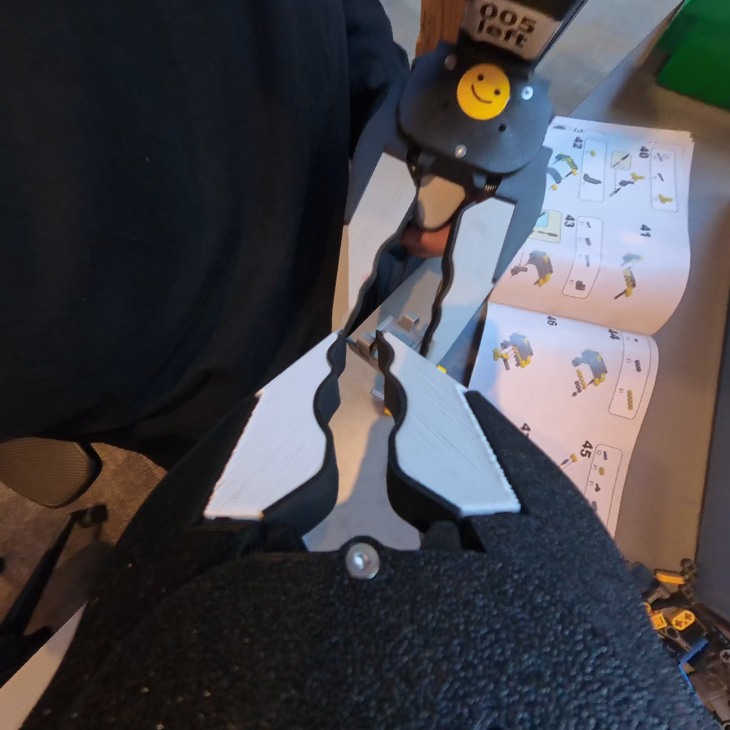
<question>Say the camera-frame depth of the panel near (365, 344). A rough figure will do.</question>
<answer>about 15 centimetres</answer>
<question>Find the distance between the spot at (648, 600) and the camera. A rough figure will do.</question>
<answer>about 21 centimetres</answer>
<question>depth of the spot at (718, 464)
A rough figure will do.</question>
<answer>about 22 centimetres</answer>
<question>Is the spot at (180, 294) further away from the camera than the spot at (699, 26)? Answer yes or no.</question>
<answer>no</answer>
